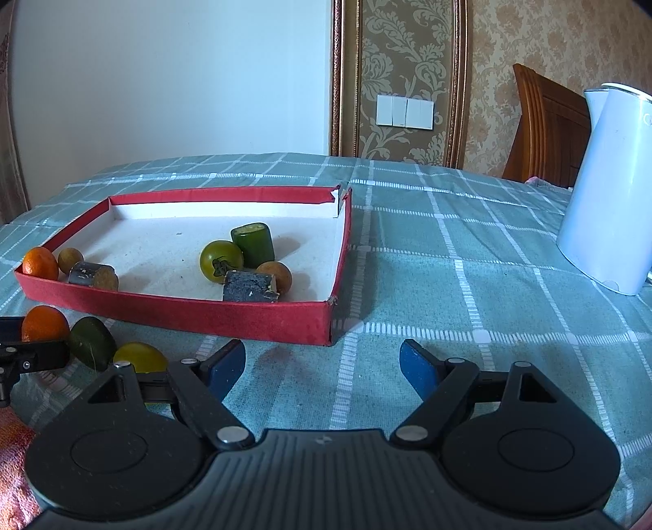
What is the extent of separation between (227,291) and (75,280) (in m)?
0.14

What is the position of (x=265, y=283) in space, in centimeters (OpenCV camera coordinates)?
(-3.4, 0.7, 17.6)

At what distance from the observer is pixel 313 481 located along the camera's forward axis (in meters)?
0.04

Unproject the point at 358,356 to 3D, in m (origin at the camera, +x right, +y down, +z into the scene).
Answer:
(0.021, 0.050, 0.175)

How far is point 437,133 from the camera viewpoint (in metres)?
0.79

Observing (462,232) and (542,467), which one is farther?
(462,232)

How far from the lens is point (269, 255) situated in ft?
0.81

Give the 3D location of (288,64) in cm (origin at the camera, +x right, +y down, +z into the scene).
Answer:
(-9.9, -59.3, 72.6)

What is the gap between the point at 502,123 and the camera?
0.83 metres

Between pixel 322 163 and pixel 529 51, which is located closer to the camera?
pixel 322 163

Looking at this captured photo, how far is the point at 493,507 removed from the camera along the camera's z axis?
33 mm

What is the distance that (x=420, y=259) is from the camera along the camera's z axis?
0.878 ft

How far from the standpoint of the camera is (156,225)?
31.8cm

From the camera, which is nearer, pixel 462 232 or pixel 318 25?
pixel 462 232

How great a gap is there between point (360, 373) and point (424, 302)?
3.30 inches

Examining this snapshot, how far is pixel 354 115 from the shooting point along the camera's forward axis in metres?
0.74

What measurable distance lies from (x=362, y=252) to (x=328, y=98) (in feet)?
2.10

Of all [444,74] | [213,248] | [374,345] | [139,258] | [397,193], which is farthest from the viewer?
[444,74]

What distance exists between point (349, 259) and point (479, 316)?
4.74 inches

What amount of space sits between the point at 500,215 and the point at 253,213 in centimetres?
33.0

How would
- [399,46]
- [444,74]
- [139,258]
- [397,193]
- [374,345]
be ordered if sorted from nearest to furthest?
[374,345] → [139,258] → [397,193] → [399,46] → [444,74]

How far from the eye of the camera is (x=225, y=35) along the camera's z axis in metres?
0.65

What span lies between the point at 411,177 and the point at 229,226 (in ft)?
1.08
